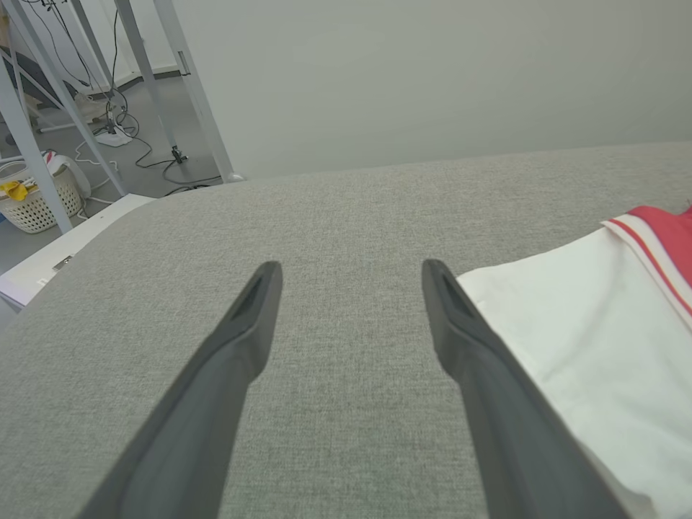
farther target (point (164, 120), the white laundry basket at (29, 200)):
point (164, 120)
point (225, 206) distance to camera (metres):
0.310
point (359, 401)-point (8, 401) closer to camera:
point (359, 401)
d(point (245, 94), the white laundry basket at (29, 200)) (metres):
0.853
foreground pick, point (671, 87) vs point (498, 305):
point (498, 305)
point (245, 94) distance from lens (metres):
0.512
